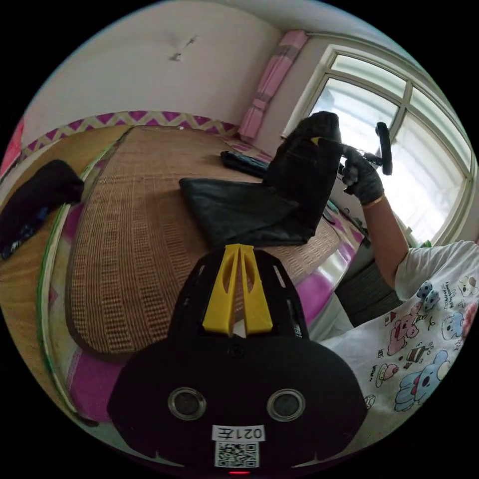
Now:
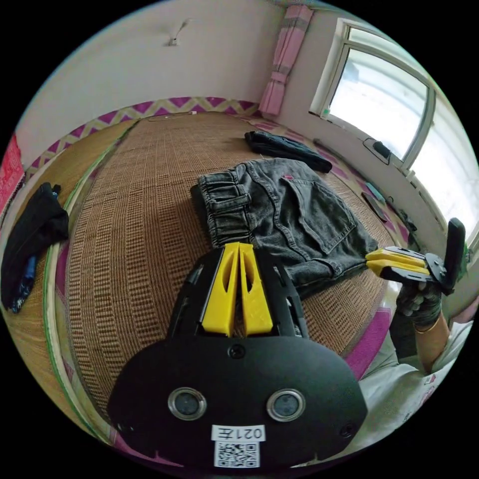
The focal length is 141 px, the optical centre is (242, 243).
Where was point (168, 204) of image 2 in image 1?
[162, 191]
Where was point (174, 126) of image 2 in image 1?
[164, 139]
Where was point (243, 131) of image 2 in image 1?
[220, 150]
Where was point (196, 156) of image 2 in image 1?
[182, 165]
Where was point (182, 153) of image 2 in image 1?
[172, 161]
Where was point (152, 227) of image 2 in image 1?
[151, 202]
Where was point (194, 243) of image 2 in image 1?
[179, 213]
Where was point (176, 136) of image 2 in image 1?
[166, 147]
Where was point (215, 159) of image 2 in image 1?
[196, 168]
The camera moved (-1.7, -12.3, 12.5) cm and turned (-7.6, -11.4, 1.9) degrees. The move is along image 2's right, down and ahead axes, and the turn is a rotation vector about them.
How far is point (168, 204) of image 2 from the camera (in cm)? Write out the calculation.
Same point in image 1: (162, 191)
Lens distortion: too large to triangulate
Estimated depth: about 27.8 cm
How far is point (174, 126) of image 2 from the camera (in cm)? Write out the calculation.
Same point in image 1: (164, 139)
Lens distortion: too large to triangulate
Estimated depth: about 68.9 cm
